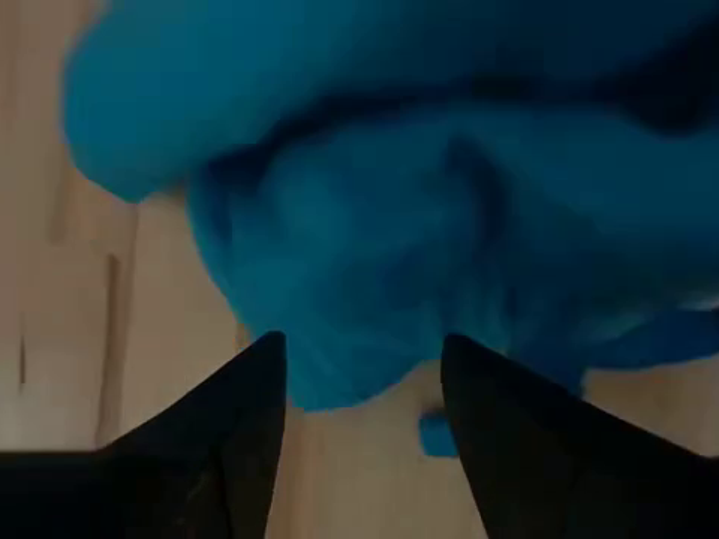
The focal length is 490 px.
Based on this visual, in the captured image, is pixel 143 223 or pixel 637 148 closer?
pixel 637 148

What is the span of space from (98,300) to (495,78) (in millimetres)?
152

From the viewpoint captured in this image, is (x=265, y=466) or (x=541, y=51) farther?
(x=541, y=51)

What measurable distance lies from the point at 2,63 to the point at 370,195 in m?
0.156

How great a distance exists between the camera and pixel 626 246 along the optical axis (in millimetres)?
127

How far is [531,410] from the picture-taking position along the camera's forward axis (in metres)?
0.071

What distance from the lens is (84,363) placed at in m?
0.177

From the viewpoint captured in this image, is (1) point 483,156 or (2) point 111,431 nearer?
(1) point 483,156

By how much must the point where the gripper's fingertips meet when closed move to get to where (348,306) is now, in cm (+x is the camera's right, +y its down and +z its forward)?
(-0.7, -1.0, 2.9)

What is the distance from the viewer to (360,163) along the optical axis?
13.4 cm

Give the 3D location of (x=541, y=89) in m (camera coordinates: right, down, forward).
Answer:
(0.048, -0.048, 0.130)

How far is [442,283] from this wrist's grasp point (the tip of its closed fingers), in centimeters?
3.8

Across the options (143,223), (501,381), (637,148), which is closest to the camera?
(501,381)

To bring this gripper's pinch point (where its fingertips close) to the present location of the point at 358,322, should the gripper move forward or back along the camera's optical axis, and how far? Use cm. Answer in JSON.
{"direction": "forward", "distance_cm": 3.1}

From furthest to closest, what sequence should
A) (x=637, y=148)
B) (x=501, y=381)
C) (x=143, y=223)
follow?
(x=143, y=223)
(x=637, y=148)
(x=501, y=381)

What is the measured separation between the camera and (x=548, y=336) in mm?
136

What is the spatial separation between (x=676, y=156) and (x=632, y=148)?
10 mm

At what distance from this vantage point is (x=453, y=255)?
0.444ft

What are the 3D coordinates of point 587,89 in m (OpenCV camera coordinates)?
(0.059, -0.047, 0.129)

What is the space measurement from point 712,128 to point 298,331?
119mm

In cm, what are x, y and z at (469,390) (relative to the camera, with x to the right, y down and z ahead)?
(2.0, 2.2, 9.0)

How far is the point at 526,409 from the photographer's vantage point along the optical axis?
0.235 feet

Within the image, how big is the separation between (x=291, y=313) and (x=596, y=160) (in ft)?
0.299

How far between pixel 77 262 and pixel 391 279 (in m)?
0.121

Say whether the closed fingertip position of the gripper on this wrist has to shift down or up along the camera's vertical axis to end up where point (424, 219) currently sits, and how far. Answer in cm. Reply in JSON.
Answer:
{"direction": "up", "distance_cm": 3.4}

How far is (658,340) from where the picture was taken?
134mm

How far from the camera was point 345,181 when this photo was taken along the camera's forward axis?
0.134 m
